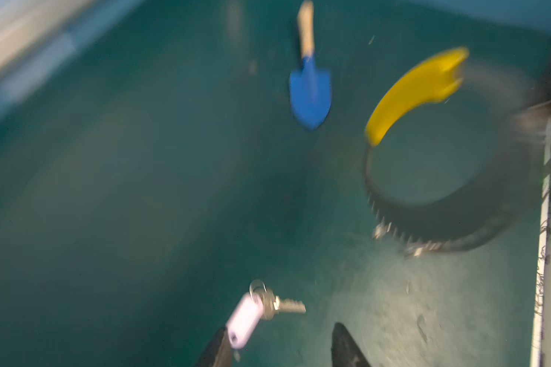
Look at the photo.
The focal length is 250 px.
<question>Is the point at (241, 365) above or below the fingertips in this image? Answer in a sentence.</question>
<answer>The point at (241, 365) appears below the fingertips in the image.</answer>
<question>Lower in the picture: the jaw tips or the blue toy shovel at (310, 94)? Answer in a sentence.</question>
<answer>The jaw tips are lower in the picture.</answer>
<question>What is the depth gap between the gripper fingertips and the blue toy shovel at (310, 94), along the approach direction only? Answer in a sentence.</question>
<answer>Projected onto the approach axis, the distance from the fingertips to the blue toy shovel at (310, 94) comes to 13.0 inches.</answer>
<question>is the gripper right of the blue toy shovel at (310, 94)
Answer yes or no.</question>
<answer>No</answer>
